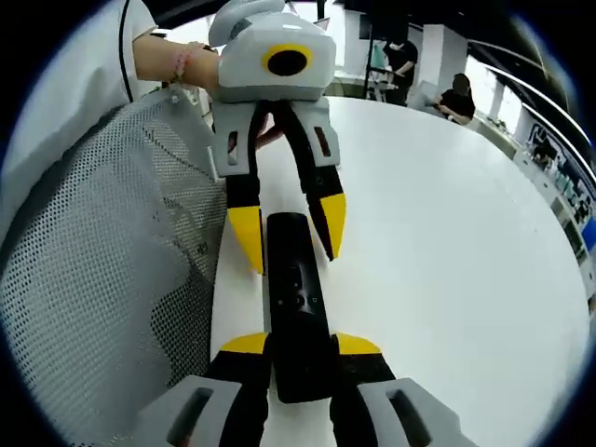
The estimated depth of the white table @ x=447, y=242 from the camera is 172 mm.
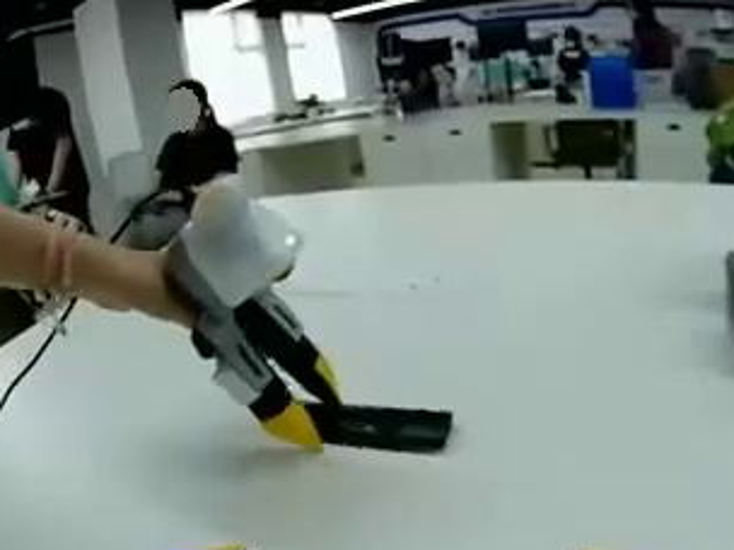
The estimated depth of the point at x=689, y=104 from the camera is 2398 mm.
